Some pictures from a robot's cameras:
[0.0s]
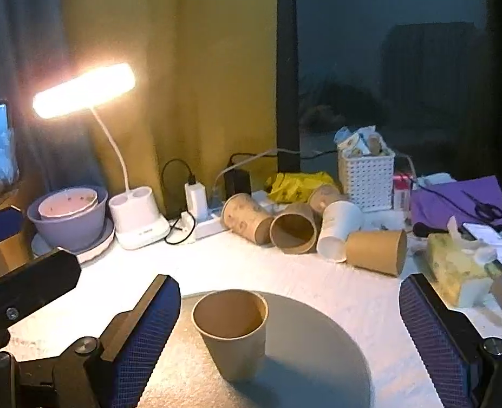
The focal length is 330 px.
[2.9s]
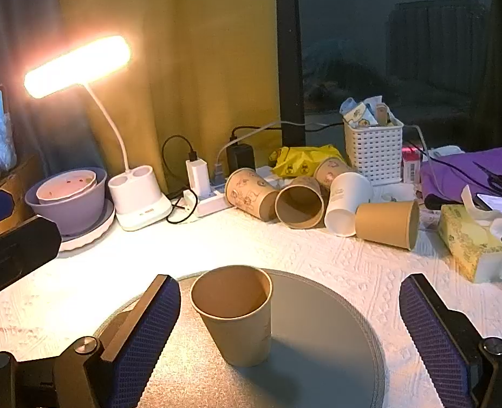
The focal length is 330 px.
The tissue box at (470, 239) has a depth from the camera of 34.7 centimeters.
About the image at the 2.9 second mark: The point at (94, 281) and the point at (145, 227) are 15.3 centimeters apart.
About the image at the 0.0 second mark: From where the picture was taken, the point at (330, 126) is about 80.1 centimeters away.
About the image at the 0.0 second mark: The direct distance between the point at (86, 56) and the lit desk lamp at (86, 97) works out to 12.9 centimeters.
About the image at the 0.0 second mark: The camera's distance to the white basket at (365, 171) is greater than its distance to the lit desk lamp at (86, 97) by 18.3 centimeters.
